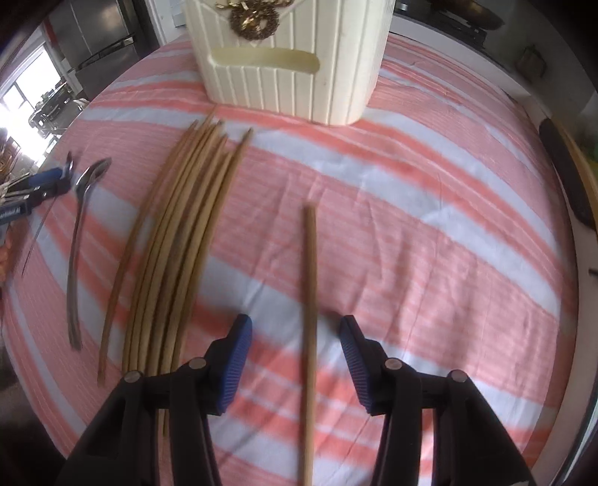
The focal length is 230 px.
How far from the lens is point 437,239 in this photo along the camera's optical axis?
0.14 m

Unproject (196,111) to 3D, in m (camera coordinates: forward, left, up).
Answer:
(0.180, 0.099, 0.146)

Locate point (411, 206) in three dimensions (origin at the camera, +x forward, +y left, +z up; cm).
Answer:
(14.3, -8.1, 3.7)

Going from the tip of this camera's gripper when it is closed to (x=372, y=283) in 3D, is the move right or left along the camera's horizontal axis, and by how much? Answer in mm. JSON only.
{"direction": "right", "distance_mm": 44}

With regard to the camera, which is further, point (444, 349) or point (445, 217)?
point (445, 217)

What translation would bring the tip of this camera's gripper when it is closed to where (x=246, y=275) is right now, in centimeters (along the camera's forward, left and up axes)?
(0.2, 2.9, 2.7)

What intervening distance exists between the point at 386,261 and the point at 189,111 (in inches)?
8.92

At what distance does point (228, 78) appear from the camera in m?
0.15

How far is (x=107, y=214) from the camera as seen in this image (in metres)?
0.15

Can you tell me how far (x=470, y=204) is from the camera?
0.14 meters

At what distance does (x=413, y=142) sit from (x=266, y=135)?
0.409ft

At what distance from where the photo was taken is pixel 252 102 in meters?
0.17

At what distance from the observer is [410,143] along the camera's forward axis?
0.523ft

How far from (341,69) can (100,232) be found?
0.737 feet

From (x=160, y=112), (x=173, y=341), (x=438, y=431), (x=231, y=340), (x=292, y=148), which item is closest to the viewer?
(x=438, y=431)

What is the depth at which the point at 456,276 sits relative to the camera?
127 millimetres

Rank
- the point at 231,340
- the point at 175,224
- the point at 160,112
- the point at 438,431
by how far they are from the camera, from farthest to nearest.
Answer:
the point at 160,112 > the point at 175,224 > the point at 231,340 > the point at 438,431

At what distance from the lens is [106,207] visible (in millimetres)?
150

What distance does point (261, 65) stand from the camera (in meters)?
0.13

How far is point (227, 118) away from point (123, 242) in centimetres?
13.7

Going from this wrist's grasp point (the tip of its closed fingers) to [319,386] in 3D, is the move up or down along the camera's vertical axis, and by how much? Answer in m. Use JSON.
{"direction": "down", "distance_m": 0.034}

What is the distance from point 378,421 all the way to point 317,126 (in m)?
0.21

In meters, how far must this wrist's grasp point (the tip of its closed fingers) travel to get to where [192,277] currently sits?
0.07

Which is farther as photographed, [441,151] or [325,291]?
[441,151]

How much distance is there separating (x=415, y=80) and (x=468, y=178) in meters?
0.17

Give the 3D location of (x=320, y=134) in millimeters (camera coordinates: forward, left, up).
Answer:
(164, -21, 99)

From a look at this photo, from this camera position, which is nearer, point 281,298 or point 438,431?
point 438,431
